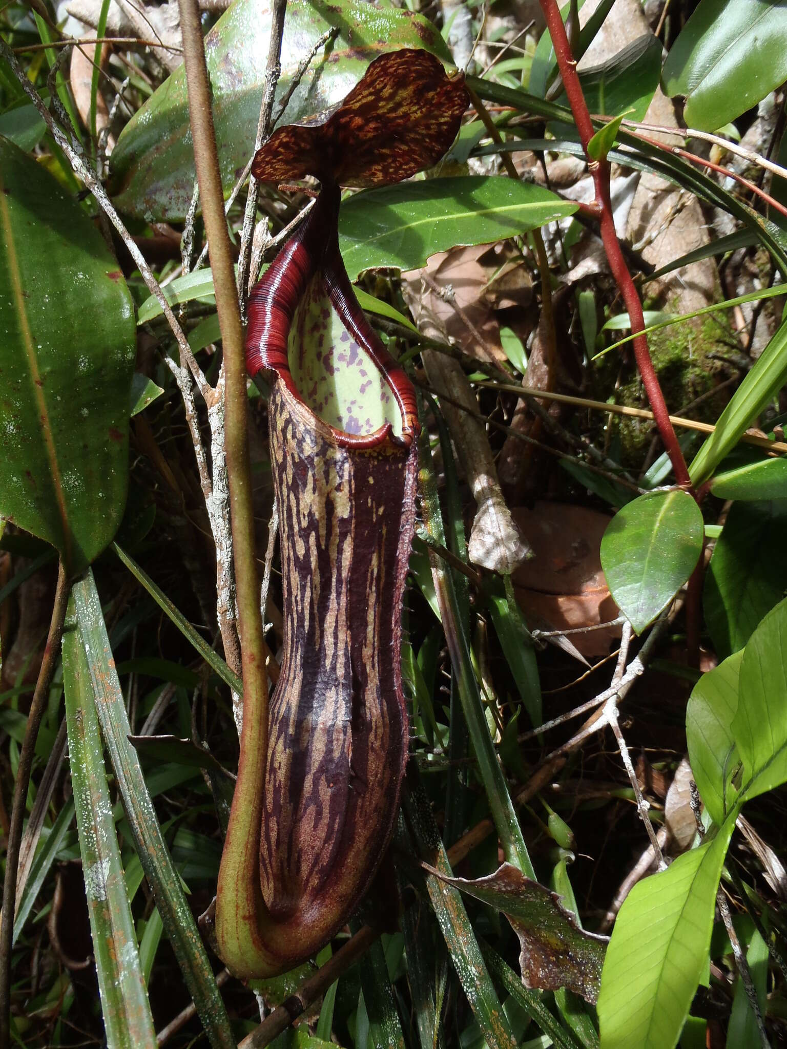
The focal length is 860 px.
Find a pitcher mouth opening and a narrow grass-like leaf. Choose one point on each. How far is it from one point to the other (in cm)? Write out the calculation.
Pitcher mouth opening: at (329, 341), depth ≈ 20.0 cm
Narrow grass-like leaf: at (466, 671), depth ≈ 20.2 cm
Gap in the image plane ≈ 8.3 cm
Depth gap = 20.2 - 20.0 = 0.2 cm
Straight-line distance = √(gap in the image plane² + depth gap²) = √(8.3² + 0.2²) = 8.3 cm
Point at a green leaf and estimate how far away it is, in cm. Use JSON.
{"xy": [438, 219], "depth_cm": 19.4}
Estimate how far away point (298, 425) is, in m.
0.166
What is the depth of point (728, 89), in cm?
19.5
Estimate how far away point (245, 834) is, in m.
0.150
